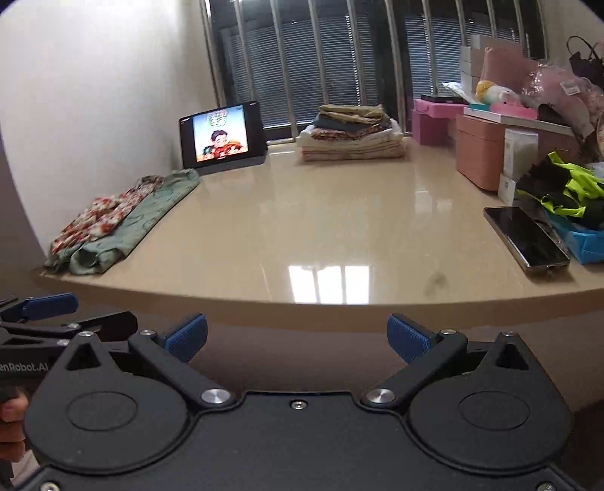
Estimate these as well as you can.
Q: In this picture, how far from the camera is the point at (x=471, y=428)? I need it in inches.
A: about 1.5 inches
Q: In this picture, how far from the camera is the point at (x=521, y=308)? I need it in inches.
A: about 8.6 inches
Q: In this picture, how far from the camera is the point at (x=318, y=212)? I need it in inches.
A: about 17.4 inches
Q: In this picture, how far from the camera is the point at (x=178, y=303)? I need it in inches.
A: about 12.3 inches
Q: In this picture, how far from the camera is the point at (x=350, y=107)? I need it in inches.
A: about 26.1 inches
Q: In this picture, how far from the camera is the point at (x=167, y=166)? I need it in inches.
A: about 33.3 inches
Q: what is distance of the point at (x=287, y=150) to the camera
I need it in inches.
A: about 34.0 inches
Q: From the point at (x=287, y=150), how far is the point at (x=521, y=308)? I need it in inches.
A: about 31.2 inches
